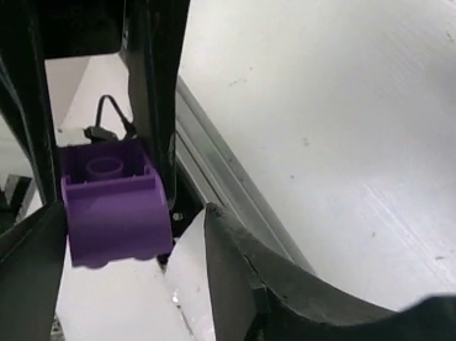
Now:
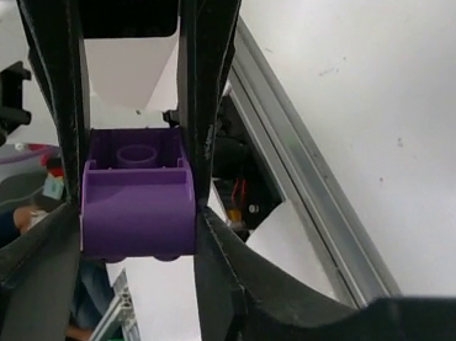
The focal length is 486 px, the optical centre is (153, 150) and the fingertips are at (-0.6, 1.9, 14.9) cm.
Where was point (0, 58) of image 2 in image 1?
out of view
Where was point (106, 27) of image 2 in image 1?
[57, 48]
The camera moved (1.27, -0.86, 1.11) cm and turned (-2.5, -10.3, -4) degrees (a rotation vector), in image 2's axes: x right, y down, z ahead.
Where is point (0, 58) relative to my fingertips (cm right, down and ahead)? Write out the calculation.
In image 1: out of view, so can't triangulate
Estimated depth: about 35.4 cm
Right of the camera = (x - centre x) * depth / focal length = (0 - 153) * 35.4 / 486 = -11.1 cm
Down from the camera = (y - centre y) * depth / focal length = (58 - 150) * 35.4 / 486 = -6.7 cm
Offset = (right, down, depth) - fingertips = (-11.1, -6.7, 35.4) - (-0.6, 1.9, 14.9) = (-10.5, -8.6, 20.5) cm
Between the fingers? no
